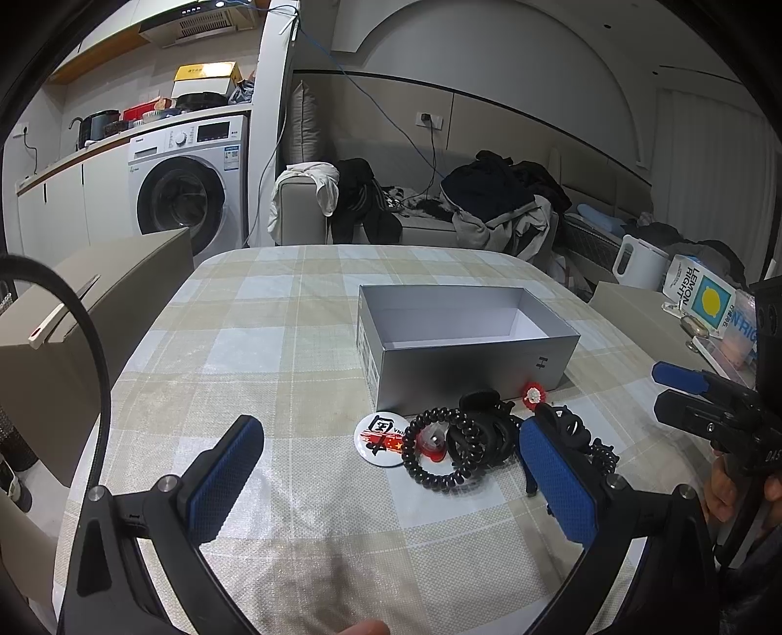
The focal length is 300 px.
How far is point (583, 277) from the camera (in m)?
1.660
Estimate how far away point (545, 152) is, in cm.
178.4
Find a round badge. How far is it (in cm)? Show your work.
Location: (379, 433)
Endpoints: (354, 434), (401, 442)
Span in the image = √((401 − 354)² + (442 − 434)²) = 48 px
Actual span ≈ 3.3 cm
Distance = focal length × actual span / span in the image = 300 × 3.3 / 48 = 20.6 cm
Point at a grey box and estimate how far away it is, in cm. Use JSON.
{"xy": [416, 355], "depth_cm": 19.4}
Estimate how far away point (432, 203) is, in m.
1.359
